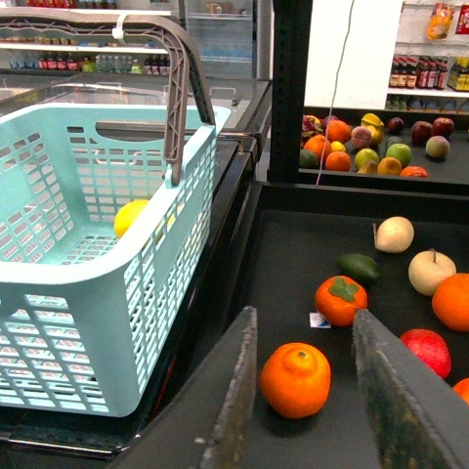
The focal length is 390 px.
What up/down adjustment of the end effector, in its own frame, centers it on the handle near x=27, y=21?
up by 6.5 centimeters
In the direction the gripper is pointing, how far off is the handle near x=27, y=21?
around 28.3 centimeters
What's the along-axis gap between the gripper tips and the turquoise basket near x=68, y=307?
around 10.5 centimeters
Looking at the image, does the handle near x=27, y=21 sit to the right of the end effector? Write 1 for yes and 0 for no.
0
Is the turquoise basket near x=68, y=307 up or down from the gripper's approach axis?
down
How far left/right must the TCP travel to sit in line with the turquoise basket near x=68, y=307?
left by 13.0 centimeters
